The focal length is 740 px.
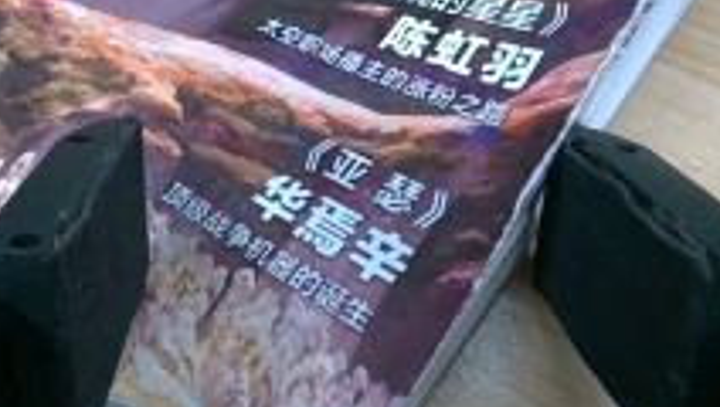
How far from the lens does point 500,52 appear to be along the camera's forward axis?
101mm

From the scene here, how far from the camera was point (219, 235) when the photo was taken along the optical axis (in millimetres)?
93

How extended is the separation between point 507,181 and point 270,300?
0.032 metres

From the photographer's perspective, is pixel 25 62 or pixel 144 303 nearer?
pixel 144 303

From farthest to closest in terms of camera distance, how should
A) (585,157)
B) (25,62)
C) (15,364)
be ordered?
(25,62) > (585,157) > (15,364)

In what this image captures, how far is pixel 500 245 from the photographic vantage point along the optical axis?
89 millimetres

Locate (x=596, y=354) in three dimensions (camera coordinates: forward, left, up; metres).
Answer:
(0.086, -0.026, -0.017)

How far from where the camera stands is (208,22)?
4.52 inches

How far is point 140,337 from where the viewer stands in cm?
8.8

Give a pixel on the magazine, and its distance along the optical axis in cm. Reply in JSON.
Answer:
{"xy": [161, 1], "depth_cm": 12.0}

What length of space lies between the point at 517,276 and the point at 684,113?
0.163 feet

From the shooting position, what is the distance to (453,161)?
0.094 meters

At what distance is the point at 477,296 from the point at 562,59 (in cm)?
3.4

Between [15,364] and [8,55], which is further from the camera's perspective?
[8,55]

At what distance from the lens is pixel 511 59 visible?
0.100m

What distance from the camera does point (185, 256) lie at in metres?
0.092

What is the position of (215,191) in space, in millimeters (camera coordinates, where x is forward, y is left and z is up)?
(96, 19, 2)

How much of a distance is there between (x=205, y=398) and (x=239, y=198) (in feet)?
0.084
